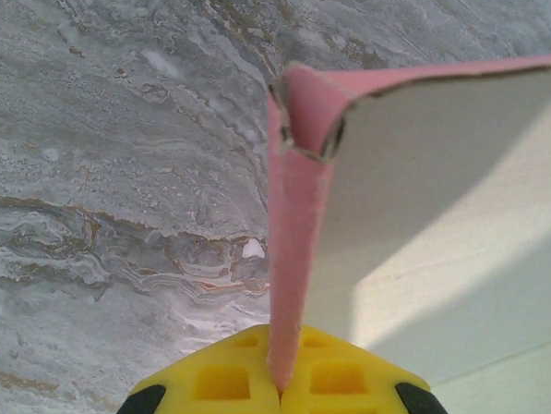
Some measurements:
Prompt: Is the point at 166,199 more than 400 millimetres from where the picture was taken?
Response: No

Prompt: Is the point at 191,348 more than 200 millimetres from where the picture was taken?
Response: Yes

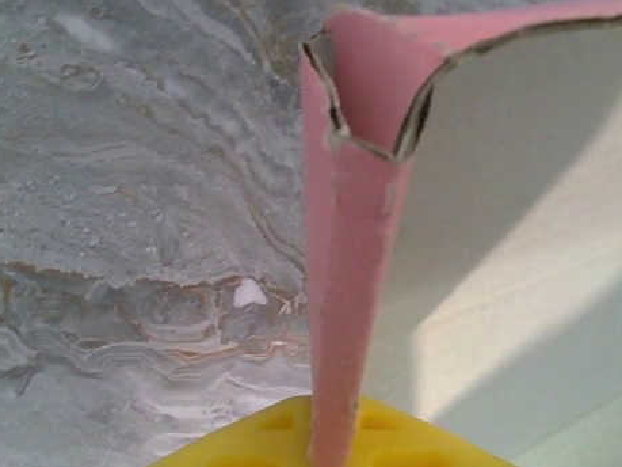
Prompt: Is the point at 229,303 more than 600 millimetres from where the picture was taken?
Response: No

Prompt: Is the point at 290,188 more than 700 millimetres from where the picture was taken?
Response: No

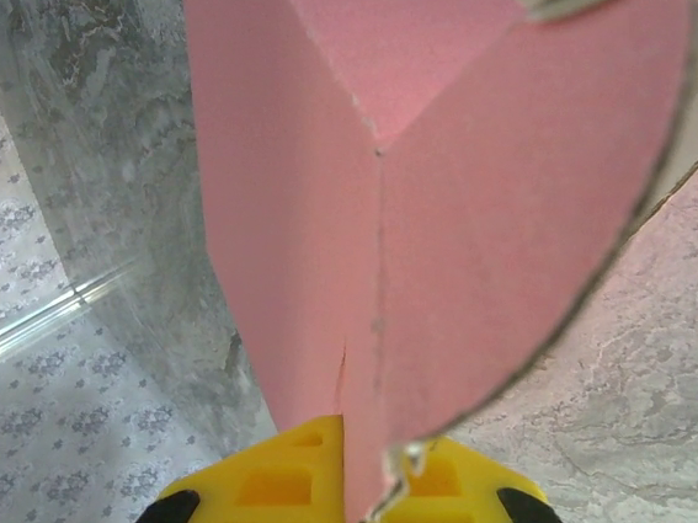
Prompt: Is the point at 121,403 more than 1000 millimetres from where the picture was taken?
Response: No

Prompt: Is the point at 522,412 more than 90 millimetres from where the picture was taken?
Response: Yes

